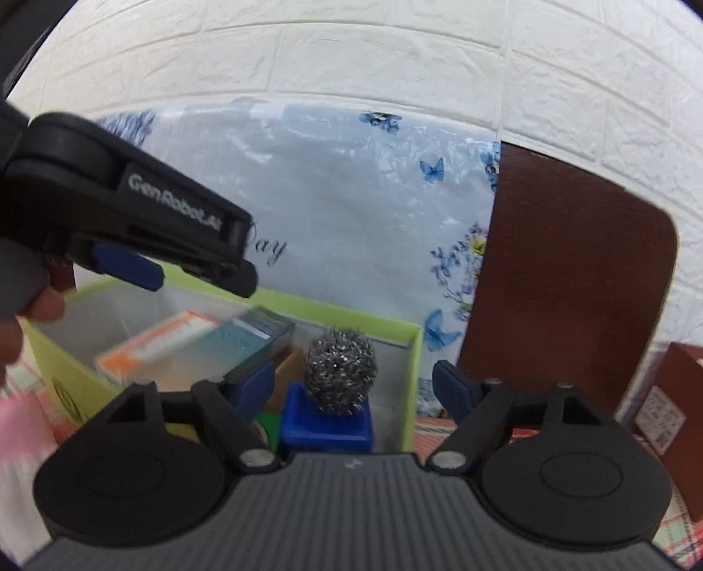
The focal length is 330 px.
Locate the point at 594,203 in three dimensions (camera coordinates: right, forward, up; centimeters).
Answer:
(19.2, 20.1, 6.6)

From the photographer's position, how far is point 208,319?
0.260m

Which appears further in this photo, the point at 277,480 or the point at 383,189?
the point at 383,189

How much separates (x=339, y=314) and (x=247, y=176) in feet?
0.439

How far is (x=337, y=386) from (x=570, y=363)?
0.217 m

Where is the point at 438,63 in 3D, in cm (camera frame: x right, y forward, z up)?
(6.9, 21.3, 17.9)

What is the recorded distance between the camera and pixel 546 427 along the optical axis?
0.062 meters

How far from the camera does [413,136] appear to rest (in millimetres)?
216

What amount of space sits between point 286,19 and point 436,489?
33.4 centimetres

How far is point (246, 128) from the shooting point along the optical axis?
0.234m

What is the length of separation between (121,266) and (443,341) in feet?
0.766

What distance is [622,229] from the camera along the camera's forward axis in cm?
20.1

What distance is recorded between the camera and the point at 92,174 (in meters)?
0.061

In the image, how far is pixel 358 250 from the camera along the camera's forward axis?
24.6cm

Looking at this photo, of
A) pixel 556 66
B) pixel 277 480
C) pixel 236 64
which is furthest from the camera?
pixel 236 64

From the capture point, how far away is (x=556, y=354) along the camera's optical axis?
0.240m

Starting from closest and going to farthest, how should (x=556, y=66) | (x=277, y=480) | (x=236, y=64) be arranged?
(x=277, y=480) < (x=556, y=66) < (x=236, y=64)

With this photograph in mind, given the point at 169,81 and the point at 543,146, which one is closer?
the point at 543,146

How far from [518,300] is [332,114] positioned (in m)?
0.203

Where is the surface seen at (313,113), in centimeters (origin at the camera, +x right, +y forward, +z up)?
(-3.1, 22.4, 13.2)

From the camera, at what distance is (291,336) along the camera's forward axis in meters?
0.256

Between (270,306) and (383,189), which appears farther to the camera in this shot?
(270,306)

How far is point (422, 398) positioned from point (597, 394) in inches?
7.17
